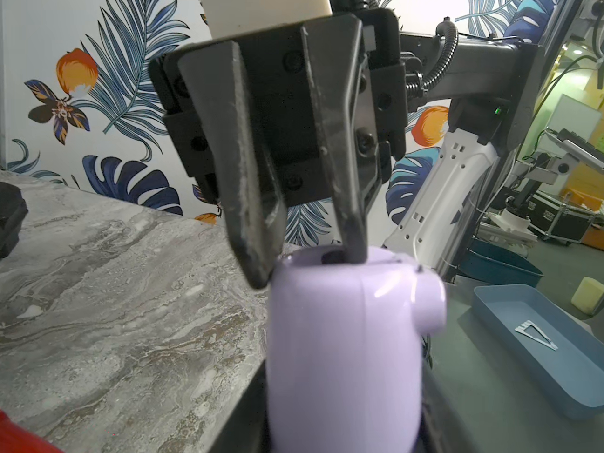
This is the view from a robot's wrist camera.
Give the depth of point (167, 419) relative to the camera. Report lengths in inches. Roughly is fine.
14 in

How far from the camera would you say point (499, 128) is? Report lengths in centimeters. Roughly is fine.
35 cm

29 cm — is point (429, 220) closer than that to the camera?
no

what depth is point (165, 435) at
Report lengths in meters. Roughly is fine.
0.35 m

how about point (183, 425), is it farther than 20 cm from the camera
yes

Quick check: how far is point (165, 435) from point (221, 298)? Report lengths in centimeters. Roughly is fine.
20 cm

